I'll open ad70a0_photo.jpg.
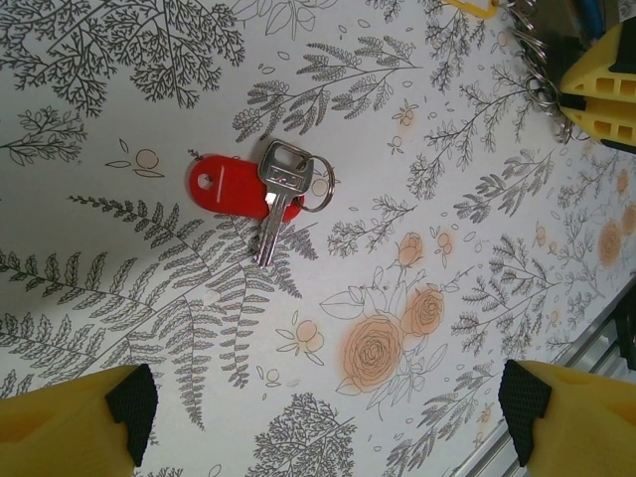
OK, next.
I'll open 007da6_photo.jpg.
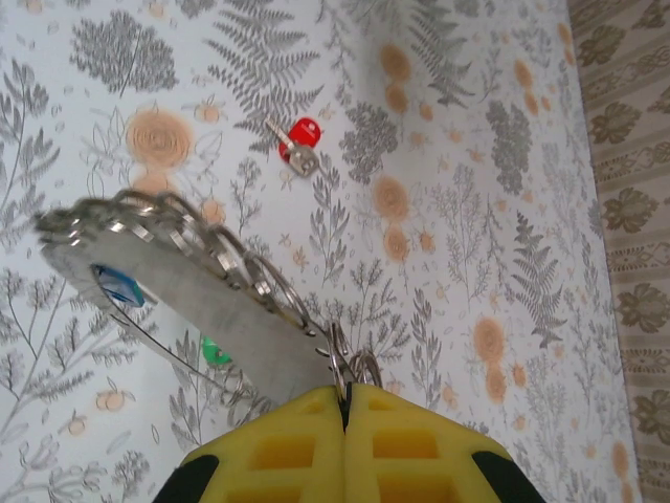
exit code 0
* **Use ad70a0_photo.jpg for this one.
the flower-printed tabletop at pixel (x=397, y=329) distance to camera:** 211 millimeters.
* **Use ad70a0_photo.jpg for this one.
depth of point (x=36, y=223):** 125 millimeters.
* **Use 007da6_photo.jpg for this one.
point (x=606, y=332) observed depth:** 532 millimeters.
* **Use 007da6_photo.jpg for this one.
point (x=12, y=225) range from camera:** 216 millimeters.
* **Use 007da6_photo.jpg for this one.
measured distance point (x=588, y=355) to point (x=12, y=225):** 577 millimeters.
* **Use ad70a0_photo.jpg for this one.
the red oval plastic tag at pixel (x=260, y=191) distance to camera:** 160 millimeters.
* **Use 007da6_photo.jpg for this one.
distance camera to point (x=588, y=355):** 498 millimeters.
